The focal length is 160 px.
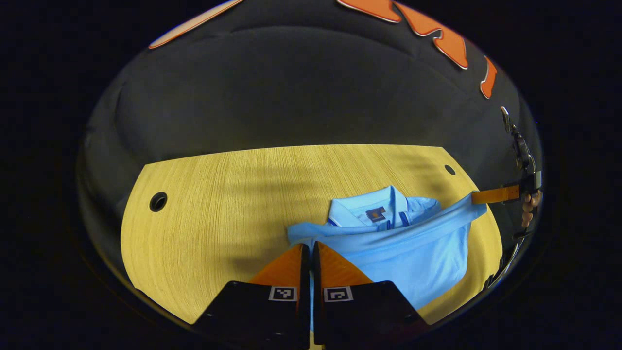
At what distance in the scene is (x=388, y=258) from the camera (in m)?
0.184

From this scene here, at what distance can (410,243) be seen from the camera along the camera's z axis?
193 mm

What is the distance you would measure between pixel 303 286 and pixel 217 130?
1.091ft

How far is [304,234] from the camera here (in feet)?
0.683

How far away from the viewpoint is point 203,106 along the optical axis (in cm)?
21.0

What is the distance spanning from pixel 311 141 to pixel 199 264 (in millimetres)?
361

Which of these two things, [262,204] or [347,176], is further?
[347,176]

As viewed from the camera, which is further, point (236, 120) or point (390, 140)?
point (390, 140)

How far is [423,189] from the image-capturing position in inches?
12.31

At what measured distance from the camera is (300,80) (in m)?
0.215

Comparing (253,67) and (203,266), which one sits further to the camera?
(253,67)

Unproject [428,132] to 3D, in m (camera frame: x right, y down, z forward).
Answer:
(0.378, -0.167, 0.375)

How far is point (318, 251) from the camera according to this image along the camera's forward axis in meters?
0.125

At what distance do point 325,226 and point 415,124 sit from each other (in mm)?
387

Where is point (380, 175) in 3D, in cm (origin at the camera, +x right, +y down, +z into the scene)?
(16.0, -0.6, 33.0)

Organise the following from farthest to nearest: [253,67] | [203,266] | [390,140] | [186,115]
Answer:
[390,140] → [186,115] → [253,67] → [203,266]

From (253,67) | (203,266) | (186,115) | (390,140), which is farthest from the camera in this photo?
(390,140)

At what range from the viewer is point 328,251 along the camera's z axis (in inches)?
4.87

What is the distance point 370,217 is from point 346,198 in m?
0.057

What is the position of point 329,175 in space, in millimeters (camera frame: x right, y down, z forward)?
(38, -5, 313)

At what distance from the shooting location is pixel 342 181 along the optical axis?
0.306m

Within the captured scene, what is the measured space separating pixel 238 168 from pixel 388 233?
310mm

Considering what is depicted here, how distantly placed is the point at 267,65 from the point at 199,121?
0.182 m
